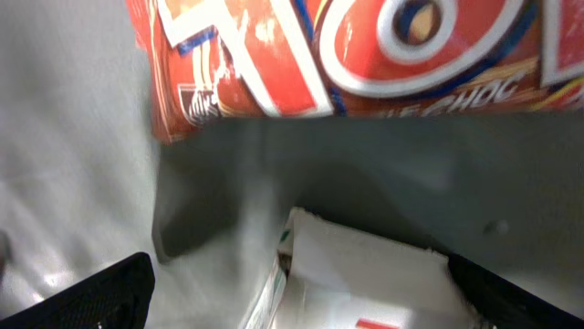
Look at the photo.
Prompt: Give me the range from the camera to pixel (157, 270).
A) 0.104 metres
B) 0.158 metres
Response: A)

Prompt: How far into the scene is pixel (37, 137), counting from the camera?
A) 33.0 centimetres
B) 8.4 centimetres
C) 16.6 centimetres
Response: B)

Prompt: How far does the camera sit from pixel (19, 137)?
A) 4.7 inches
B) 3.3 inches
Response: B)

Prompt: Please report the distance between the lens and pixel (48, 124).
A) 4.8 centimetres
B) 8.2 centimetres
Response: B)

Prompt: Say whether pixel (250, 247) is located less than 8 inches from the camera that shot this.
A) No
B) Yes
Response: B)

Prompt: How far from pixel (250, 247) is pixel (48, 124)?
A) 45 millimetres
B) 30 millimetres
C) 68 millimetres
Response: C)

